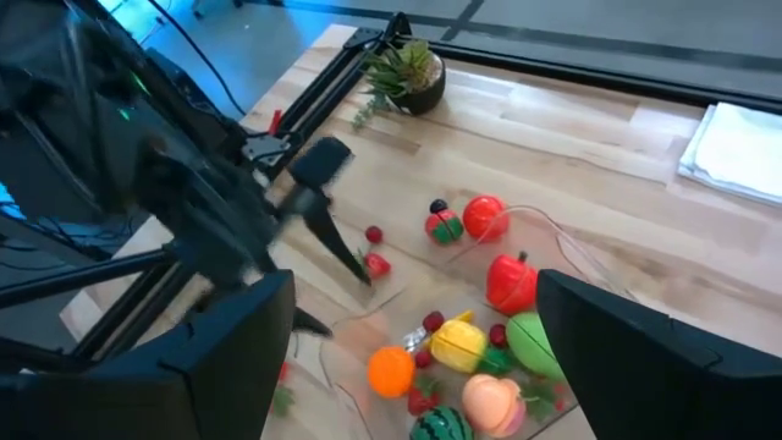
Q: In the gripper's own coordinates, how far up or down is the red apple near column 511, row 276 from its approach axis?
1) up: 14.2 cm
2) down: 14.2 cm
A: 2)
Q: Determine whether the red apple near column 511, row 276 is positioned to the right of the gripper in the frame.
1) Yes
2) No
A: 1)
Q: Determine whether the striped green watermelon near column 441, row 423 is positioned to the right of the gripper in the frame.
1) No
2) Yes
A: 2)
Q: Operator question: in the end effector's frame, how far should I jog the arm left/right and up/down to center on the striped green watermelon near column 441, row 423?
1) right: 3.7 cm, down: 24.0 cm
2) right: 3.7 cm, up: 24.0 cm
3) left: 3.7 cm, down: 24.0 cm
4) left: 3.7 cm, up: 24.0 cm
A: 1)
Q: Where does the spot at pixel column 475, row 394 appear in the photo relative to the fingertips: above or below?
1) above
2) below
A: 2)
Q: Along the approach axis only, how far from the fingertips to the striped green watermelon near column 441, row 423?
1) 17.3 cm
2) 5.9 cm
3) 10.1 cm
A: 1)
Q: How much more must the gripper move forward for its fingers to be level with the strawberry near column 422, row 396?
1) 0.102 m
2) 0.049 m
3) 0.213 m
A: 3)
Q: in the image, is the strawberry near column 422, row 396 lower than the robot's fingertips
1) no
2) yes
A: 2)
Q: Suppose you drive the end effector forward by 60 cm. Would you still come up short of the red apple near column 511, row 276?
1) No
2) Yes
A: 1)
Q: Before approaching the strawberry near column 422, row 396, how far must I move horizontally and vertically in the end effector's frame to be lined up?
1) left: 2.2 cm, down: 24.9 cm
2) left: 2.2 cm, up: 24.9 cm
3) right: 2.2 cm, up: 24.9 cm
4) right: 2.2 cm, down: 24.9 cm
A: 4)
